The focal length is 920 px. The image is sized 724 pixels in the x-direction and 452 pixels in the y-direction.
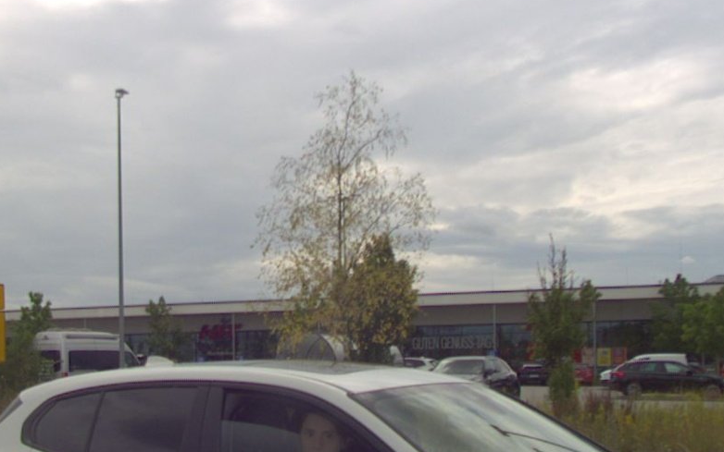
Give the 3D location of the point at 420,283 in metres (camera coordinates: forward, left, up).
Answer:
(19.00, -1.13, -1.13)

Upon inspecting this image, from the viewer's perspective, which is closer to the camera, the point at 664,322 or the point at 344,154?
the point at 344,154

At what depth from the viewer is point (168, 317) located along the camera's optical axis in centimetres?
6970

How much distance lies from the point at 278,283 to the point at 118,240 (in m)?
12.2

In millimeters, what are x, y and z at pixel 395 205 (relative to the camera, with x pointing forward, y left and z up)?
(18760, -603, 361)

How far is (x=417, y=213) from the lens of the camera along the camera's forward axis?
65.4 feet

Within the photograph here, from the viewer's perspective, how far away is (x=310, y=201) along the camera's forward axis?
1951cm

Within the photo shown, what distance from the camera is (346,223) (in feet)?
65.3

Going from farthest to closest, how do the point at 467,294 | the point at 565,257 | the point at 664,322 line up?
the point at 467,294 > the point at 664,322 > the point at 565,257

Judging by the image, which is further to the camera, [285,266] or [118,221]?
[118,221]

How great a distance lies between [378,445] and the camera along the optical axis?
345cm

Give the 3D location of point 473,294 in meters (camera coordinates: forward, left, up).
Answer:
(66.82, -7.57, -4.71)

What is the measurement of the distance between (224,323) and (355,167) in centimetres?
5691

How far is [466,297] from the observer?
6684cm

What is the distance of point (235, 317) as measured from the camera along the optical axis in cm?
7213

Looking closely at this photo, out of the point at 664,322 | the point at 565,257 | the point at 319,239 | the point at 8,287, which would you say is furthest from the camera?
the point at 664,322

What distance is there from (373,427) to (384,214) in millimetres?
16275

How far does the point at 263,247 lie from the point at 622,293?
5050 centimetres

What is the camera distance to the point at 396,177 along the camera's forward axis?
63.9 feet

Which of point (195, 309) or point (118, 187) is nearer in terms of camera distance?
point (118, 187)

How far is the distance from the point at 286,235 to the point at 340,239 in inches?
49.2

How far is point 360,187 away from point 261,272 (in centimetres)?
265

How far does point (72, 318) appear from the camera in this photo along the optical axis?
72.2m
